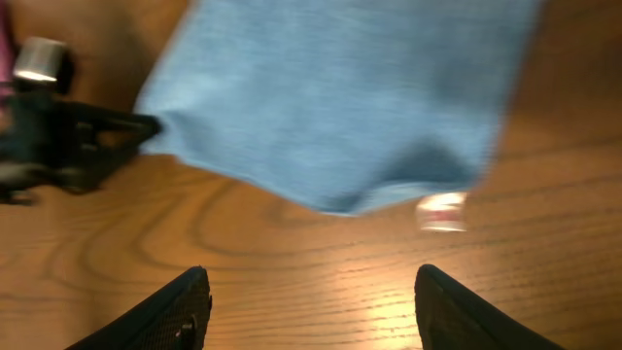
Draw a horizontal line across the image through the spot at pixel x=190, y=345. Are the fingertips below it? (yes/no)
No.
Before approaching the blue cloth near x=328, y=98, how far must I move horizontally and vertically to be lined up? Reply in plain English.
You point straight at the blue cloth after moving 0.6 inches right and 0.9 inches up.
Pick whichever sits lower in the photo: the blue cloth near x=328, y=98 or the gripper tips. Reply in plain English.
In the photo, the gripper tips appear lower than the blue cloth near x=328, y=98.
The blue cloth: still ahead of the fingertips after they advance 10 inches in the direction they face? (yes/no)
No
